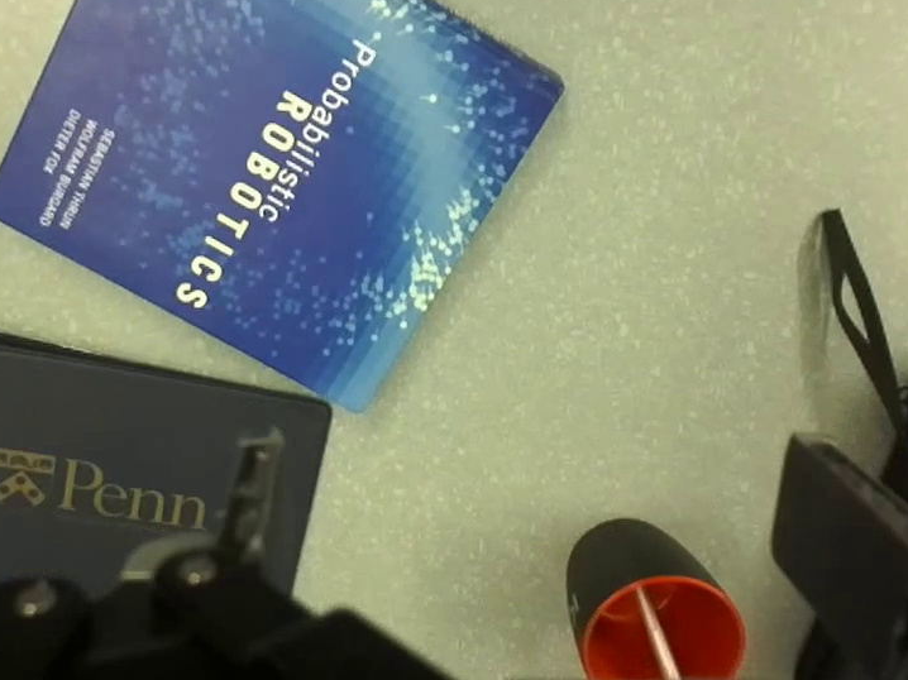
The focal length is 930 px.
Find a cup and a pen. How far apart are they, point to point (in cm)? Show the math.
Cup: pixel (634, 551), depth ≈ 53.3 cm
Pen: pixel (656, 632), depth ≈ 53.5 cm
Offset in the image plane ≈ 4.9 cm
Depth offset = 53.5 - 53.3 = 0.2 cm
Distance = √(offset in the image plane² + depth offset²) = √(4.9² + 0.2²) = 4.9 cm
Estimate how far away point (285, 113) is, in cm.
47.8
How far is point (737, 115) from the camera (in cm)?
50.6
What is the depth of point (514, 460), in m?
0.572
